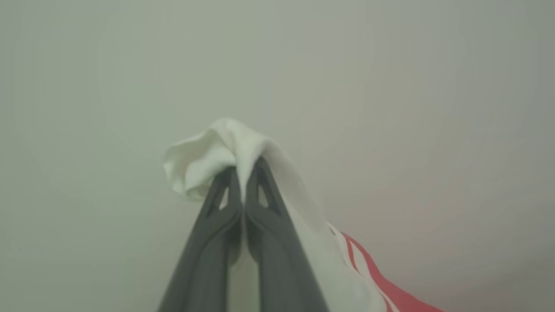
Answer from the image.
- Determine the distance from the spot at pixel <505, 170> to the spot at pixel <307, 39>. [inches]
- 8 inches
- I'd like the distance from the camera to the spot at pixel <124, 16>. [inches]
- 9 inches
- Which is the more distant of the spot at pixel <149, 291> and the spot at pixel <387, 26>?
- The spot at pixel <387, 26>
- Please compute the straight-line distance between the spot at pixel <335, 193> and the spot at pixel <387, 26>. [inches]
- 6 inches
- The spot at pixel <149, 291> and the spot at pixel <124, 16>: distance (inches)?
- 9 inches
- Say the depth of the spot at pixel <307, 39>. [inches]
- 11 inches
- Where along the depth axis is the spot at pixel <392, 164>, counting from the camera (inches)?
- 10 inches
